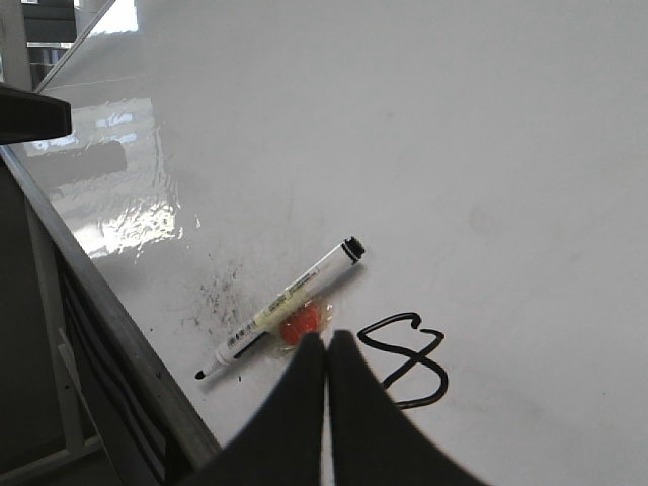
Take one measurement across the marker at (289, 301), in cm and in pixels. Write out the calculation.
True span ~ 14.4 cm
Edges: (197, 378), (360, 243)
Span in pixels = sqrt((360 - 197)**2 + (378 - 243)**2) = 212 px
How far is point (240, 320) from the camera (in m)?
0.35
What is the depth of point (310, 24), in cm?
46.4
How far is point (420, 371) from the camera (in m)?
0.27
